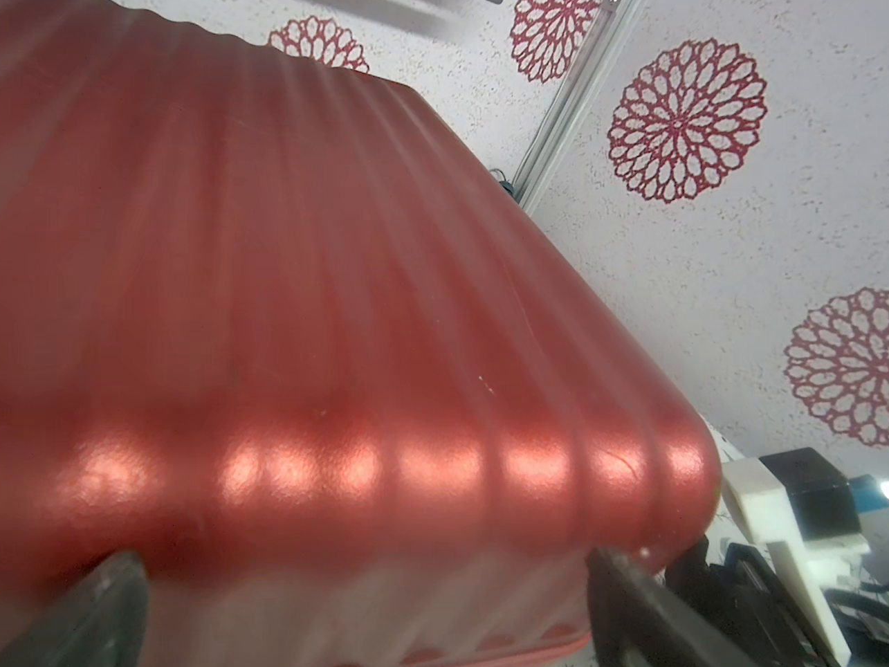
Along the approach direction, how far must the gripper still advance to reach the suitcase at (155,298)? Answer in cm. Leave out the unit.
5.7
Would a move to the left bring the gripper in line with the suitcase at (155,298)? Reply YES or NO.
YES
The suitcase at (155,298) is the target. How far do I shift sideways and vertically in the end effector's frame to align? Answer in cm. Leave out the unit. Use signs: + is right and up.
-6.3, 3.1
